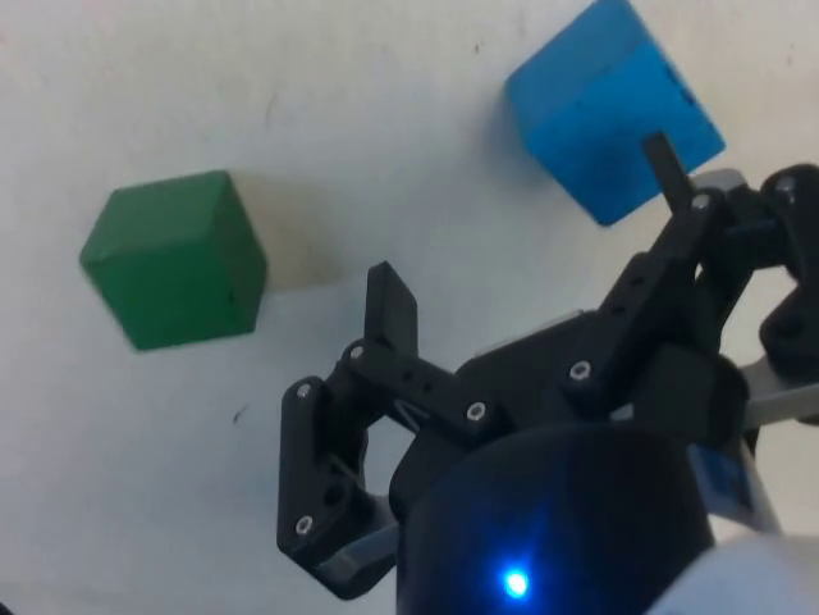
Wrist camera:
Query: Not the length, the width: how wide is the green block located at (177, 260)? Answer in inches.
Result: Maybe 2.7in.
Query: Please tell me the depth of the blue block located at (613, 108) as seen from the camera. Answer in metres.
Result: Approximately 0.244m.
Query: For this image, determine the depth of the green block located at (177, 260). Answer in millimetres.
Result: 284mm from the camera.
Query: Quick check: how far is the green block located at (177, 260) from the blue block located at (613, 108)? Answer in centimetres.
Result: Straight line: 16.0cm.
